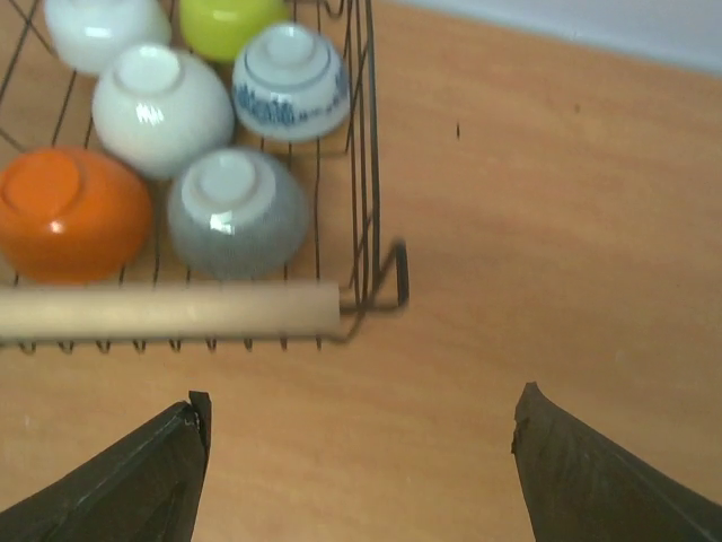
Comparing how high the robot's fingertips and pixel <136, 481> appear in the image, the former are higher.
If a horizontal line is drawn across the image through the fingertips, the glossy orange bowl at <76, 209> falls above it.
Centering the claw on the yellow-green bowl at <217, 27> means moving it 13.8 centimetres left and 9.5 centimetres up.
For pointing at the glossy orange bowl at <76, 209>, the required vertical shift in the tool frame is down.
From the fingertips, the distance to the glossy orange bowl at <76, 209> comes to 30.8 centimetres.
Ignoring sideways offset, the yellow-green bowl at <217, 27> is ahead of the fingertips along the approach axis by 40.2 centimetres.
